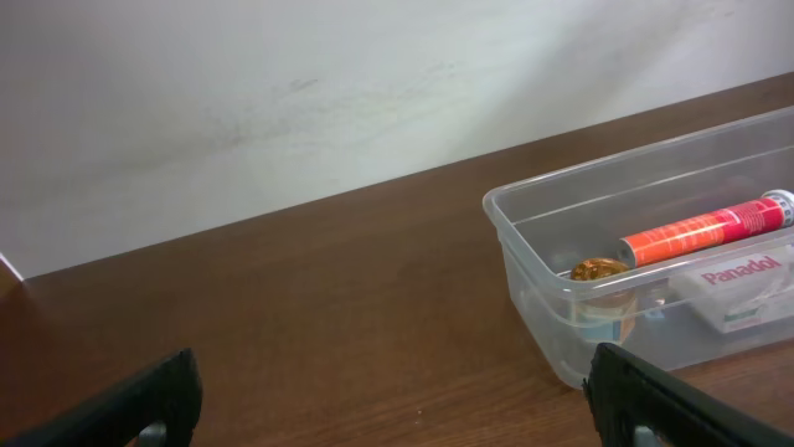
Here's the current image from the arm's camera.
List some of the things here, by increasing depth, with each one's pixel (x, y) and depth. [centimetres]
- clear plastic container: [722, 301]; 23.7 cm
- white Panadol box: [749, 291]; 24.0 cm

